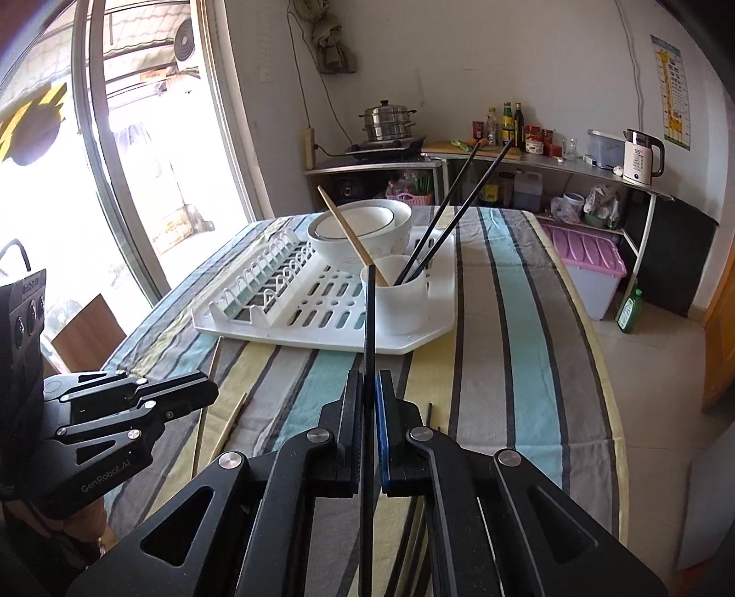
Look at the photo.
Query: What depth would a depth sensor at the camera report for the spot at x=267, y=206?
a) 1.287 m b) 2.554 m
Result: a
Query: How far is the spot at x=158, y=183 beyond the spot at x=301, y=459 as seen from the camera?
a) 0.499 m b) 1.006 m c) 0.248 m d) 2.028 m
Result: d
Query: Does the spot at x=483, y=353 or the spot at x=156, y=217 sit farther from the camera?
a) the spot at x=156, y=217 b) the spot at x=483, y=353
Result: a
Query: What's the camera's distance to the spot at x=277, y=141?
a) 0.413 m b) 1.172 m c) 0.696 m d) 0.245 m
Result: b
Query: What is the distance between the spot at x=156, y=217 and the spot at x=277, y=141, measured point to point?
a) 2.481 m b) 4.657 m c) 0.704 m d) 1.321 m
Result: a
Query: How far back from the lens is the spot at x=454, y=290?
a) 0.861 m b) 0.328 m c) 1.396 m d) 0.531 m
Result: b
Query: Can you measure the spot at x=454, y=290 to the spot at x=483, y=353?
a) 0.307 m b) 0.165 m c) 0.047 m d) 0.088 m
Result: d
